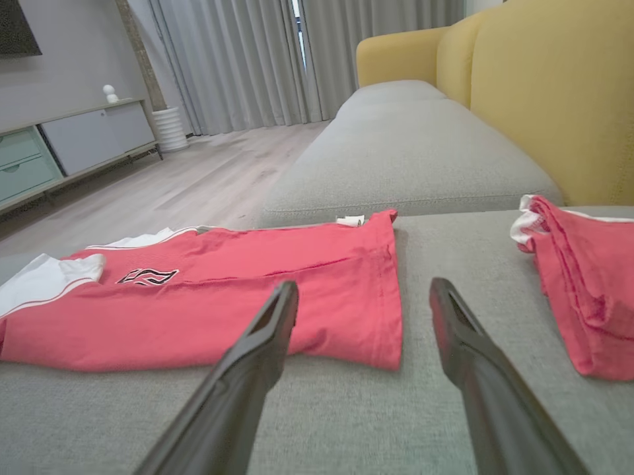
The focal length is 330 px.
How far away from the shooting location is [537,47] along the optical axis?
666 mm

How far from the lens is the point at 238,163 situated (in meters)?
2.482

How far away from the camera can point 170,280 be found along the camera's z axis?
1.071 feet

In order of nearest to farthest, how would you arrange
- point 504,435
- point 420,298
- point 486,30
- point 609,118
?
point 504,435 → point 420,298 → point 609,118 → point 486,30

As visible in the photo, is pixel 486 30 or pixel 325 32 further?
pixel 325 32

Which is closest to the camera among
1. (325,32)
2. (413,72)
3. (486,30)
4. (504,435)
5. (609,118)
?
(504,435)

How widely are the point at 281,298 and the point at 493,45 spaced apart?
4.112ft

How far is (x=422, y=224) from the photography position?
375mm

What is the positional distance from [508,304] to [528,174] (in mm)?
422

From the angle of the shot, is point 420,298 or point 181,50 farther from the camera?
point 181,50

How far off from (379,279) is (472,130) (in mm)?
699

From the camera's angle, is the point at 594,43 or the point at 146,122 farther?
the point at 146,122

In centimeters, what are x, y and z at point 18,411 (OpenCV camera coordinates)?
(-20.0, 11.6, 22.4)

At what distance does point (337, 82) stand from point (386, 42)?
1062 mm

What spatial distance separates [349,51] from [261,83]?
0.969 metres

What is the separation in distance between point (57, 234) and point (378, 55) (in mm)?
2336

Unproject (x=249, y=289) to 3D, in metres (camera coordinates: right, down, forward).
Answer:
(-0.056, 0.045, 0.281)

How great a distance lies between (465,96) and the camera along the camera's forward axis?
144.7 cm

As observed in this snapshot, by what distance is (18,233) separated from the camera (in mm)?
1889

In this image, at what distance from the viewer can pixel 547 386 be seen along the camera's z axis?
15.8cm

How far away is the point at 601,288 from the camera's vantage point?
0.533 ft

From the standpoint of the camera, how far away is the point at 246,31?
11.277 ft

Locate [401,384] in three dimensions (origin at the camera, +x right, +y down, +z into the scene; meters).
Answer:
(0.049, 0.086, 0.179)
